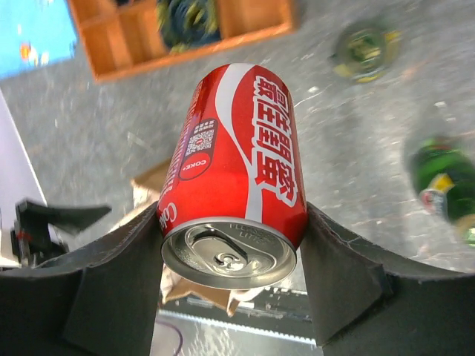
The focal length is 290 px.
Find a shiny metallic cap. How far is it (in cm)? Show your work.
Position in the image: (220, 252)
Opposite edges: (162, 253), (295, 253)
Apparent size = 295 − 162 = 133 px
Real size ≈ 5.4 cm
Distance from the camera = focal length × real size ÷ apparent size = 290 × 5.4 ÷ 133 = 11.8 cm
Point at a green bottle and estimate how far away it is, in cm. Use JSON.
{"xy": [442, 172], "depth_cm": 30.5}
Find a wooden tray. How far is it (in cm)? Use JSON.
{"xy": [122, 44], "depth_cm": 50.5}
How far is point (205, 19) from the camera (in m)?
0.396
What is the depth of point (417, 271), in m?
0.067
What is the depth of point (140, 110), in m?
0.544
